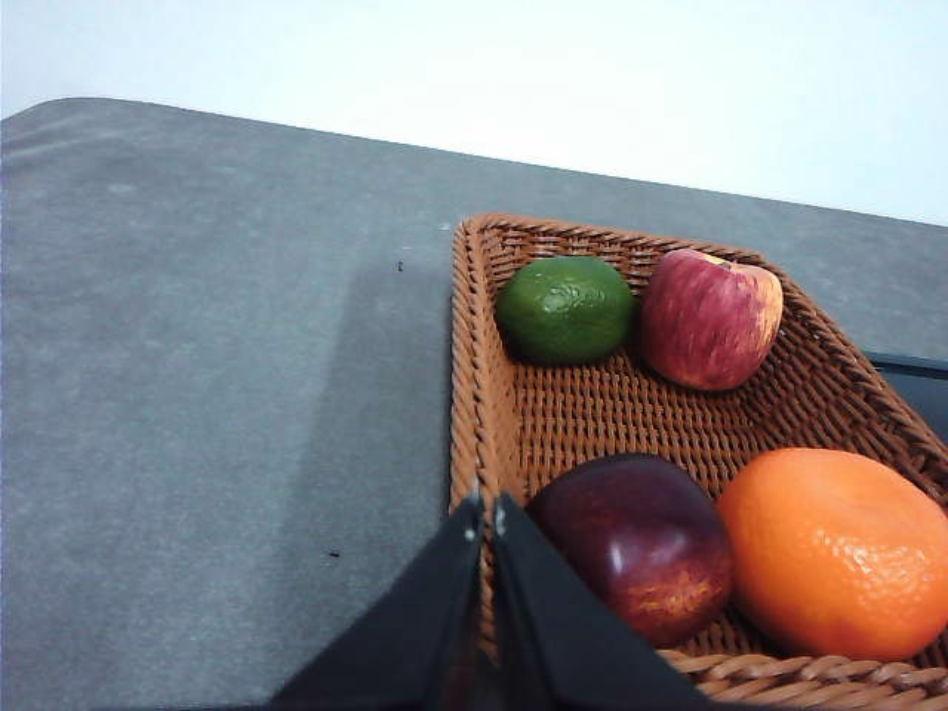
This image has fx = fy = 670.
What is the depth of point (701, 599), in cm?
19.7
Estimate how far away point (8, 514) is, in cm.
24.6
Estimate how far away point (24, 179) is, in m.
0.49
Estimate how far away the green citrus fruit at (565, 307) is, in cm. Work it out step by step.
Real size ≈ 5.7 cm
Endpoints: (565, 256), (565, 365)
Size in the image = 365 − 256 = 109 px
Depth = focal length × real size ÷ size in the image = 670 × 5.7 ÷ 109 = 35.0 cm
